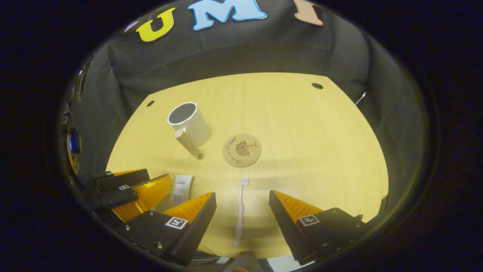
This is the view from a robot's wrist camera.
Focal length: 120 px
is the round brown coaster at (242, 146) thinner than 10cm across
Yes.

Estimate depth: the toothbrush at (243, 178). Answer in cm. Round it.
Approx. 21cm.

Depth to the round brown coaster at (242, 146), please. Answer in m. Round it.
Approx. 0.25m.

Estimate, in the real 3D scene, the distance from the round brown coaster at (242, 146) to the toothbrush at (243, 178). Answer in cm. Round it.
Approx. 7cm.

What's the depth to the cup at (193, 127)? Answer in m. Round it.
Approx. 0.22m.

